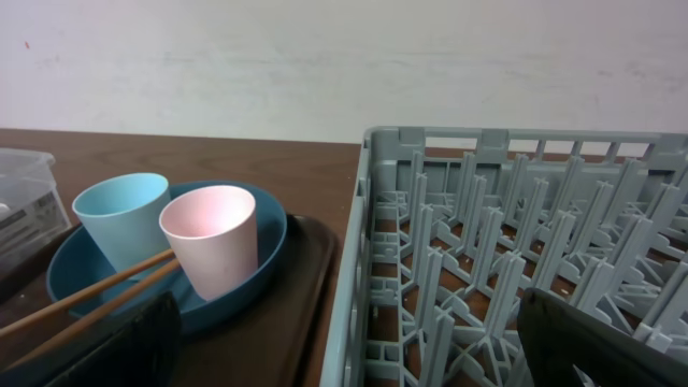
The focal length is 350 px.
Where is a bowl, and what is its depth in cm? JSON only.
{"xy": [80, 264], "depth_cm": 30.6}
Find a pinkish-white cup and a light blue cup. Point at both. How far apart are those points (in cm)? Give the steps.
Pinkish-white cup: pixel (209, 216), depth: about 31.2 cm
Light blue cup: pixel (125, 213), depth: about 27.7 cm
Gap across the image: about 5.5 cm
Depth gap = 31.2 - 27.7 = 3.5 cm
Distance = sqrt(gap across the image^2 + depth gap^2) = sqrt(5.5^2 + 3.5^2) = 6.5 cm
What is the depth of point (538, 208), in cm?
33.5
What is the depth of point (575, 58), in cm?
47.9
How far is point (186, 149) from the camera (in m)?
0.599
